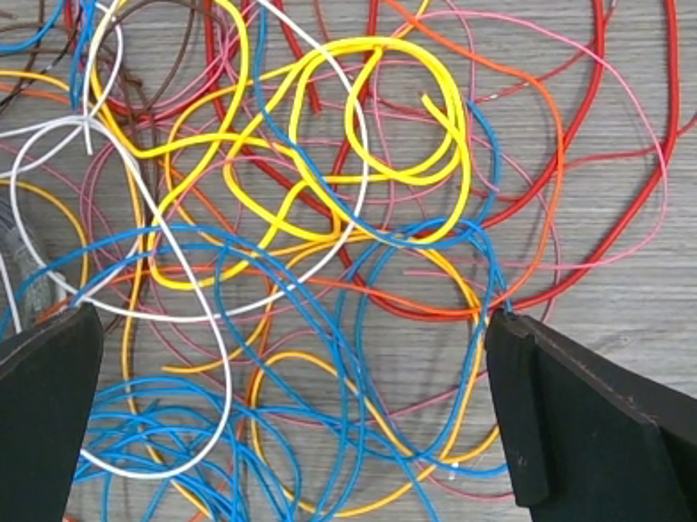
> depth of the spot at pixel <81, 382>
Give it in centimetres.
I'd say 13.6 centimetres.
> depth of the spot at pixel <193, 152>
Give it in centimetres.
I'd say 29.6 centimetres.
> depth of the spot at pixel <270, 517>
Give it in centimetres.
I'd say 28.1 centimetres.
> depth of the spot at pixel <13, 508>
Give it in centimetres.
I'd say 10.5 centimetres.
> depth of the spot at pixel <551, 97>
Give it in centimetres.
I'd say 29.5 centimetres.
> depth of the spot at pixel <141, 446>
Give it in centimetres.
I'd say 28.4 centimetres.
